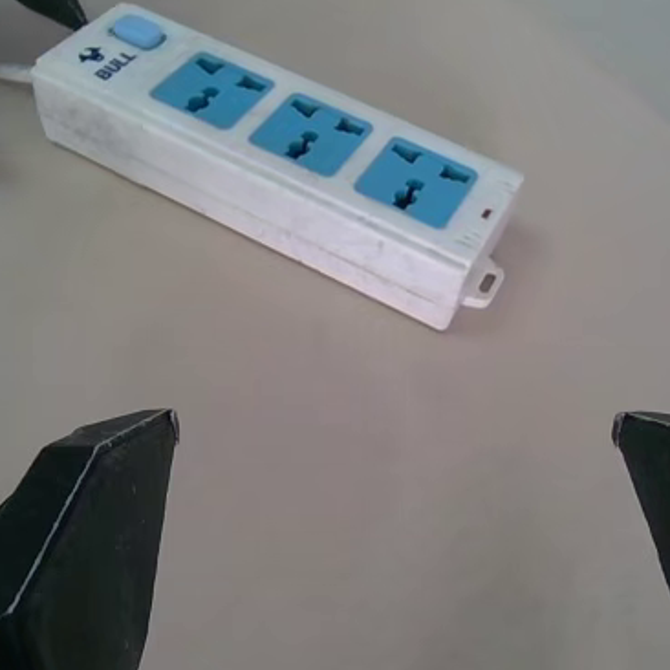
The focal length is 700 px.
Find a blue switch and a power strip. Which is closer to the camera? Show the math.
Blue switch: at (136, 30), depth ≈ 25.8 cm
Power strip: at (379, 204), depth ≈ 22.7 cm
Compare the depths: 22.7 < 25.8
Closer: power strip
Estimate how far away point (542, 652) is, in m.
0.182
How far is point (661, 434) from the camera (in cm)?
9.1
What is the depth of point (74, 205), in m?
0.256
